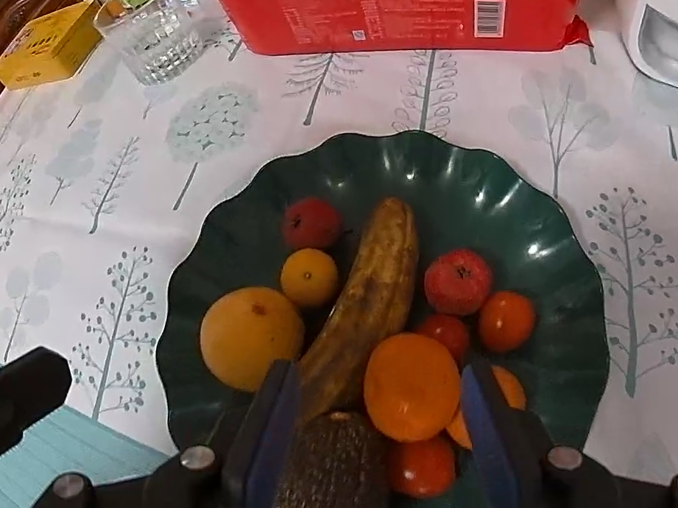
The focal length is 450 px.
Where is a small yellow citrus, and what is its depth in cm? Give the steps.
Position in the image: (310, 270)
Endpoints: (309, 248), (309, 307)
Apparent size = 307 - 248 = 59 px
Physical size ≈ 3.0 cm
Distance from the camera = focal length * physical size / apparent size = 450 * 3.0 / 59 = 22.9 cm
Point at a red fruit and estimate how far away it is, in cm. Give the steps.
Position in the image: (457, 283)
Endpoints: (424, 282), (492, 282)
Apparent size = 492 - 424 = 68 px
Physical size ≈ 3.4 cm
Distance from the camera = focal length * physical size / apparent size = 450 * 3.4 / 68 = 22.5 cm
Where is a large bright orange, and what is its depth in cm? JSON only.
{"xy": [412, 377], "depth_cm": 18.0}
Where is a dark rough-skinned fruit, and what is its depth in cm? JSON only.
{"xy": [334, 483], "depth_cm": 15.9}
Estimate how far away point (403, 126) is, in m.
0.303
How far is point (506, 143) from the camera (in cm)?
28.7
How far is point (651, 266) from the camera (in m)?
0.237
